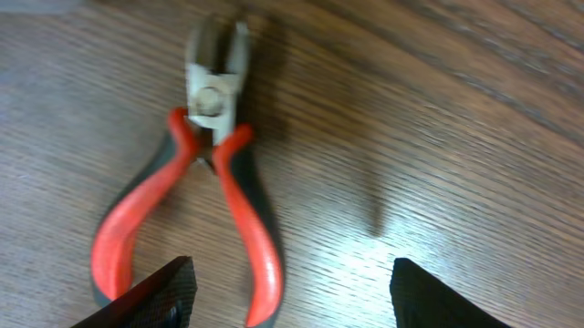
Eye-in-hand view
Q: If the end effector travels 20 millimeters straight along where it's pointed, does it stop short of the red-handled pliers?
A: Nope.
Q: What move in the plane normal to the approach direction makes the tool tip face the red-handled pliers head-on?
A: The offset is 20 millimeters left and 56 millimeters up.
